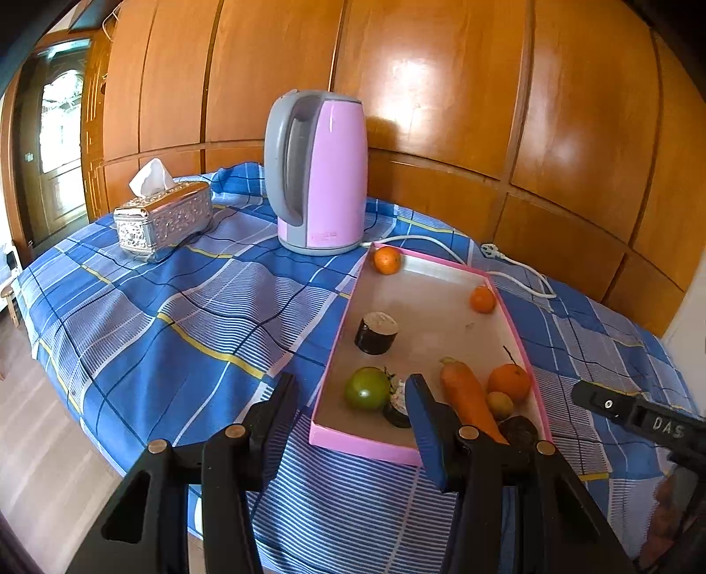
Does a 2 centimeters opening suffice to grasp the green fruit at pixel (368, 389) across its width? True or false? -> False
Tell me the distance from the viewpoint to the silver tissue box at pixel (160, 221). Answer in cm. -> 33.7 centimeters
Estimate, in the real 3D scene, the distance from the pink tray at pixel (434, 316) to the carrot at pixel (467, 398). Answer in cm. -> 13.6 centimeters
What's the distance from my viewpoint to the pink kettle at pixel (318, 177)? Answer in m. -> 0.334 meters
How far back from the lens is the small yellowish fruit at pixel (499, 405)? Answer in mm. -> 189 millimeters
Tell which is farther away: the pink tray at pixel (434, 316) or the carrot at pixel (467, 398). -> The pink tray
